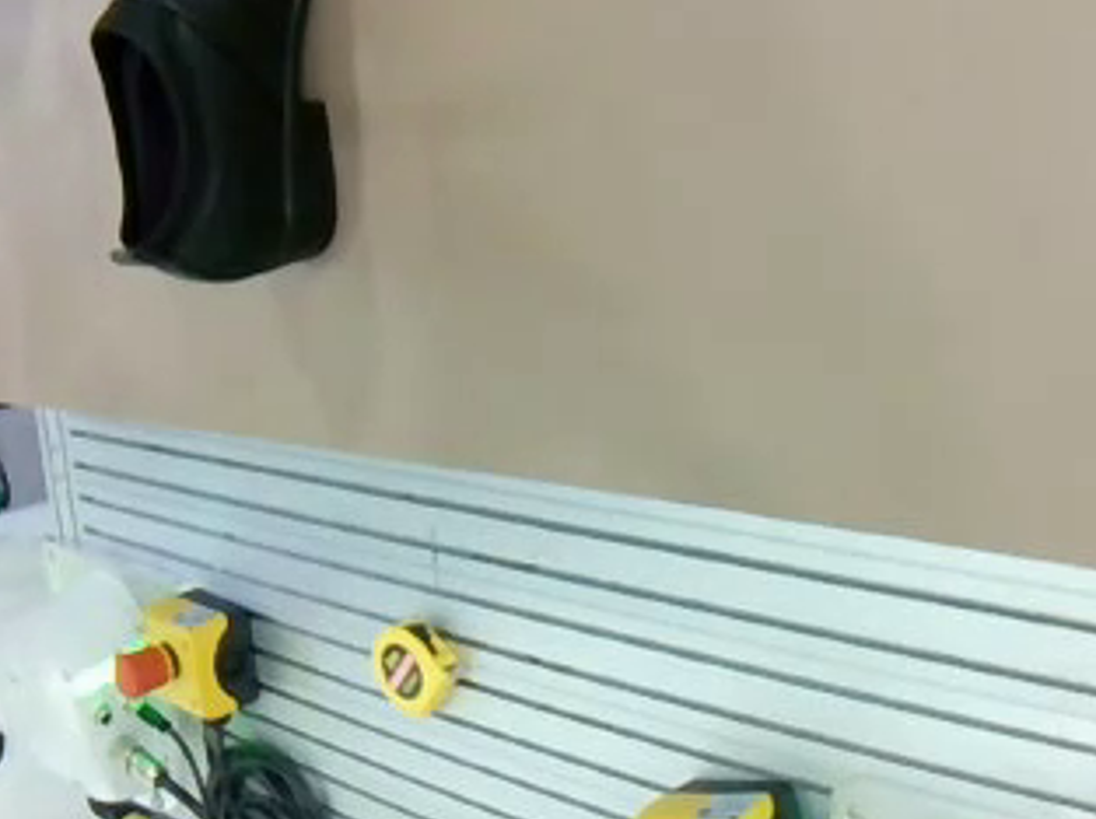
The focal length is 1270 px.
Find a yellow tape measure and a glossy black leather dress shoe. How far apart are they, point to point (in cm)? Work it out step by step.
Yellow tape measure: pixel (414, 663), depth ≈ 81.9 cm
Glossy black leather dress shoe: pixel (197, 40), depth ≈ 49.3 cm
Difference in the image plane ≈ 30.2 cm
Depth difference = 81.9 - 49.3 = 32.6 cm
Total distance = √(difference in the image plane² + depth difference²) = √(30.2² + 32.6²) = 44.4 cm
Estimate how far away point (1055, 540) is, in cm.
41.1
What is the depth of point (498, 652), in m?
0.799
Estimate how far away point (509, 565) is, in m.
0.771
